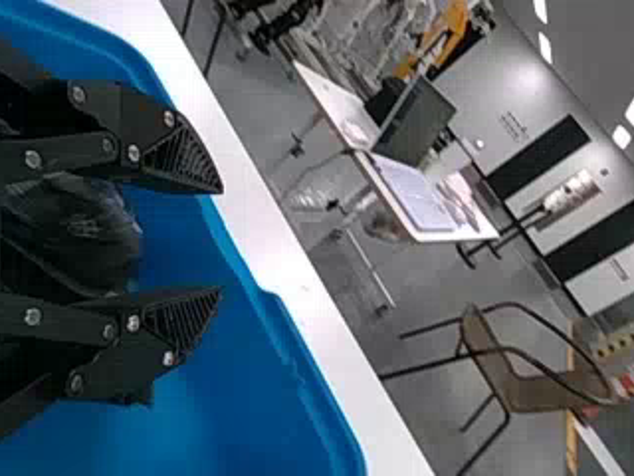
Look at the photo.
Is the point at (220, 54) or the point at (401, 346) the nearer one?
The point at (401, 346)
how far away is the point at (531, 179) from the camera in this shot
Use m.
7.92 m
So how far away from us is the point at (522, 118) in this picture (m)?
7.65 m
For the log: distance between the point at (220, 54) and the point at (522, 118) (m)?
6.66 m
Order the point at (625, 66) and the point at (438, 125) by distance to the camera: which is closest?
The point at (438, 125)
